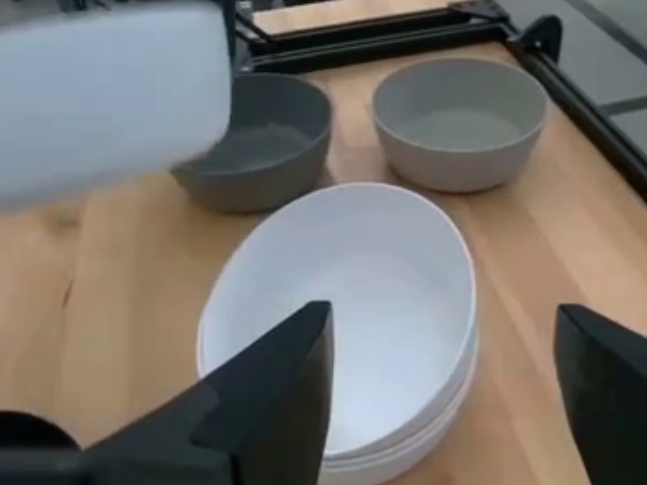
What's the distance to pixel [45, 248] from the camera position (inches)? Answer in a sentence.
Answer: The distance from the camera to pixel [45, 248] is 22 in.
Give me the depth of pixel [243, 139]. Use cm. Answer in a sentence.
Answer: From the lens, pixel [243, 139] is about 61 cm away.
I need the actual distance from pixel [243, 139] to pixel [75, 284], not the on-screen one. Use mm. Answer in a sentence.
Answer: The Euclidean distance from pixel [243, 139] to pixel [75, 284] measures 210 mm.
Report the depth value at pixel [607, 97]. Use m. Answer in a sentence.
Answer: Relative to the camera, pixel [607, 97] sits at a depth of 2.08 m.
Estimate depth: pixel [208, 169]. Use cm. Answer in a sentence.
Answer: In camera coordinates, pixel [208, 169] has a depth of 59 cm.
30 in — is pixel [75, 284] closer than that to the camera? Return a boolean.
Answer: true
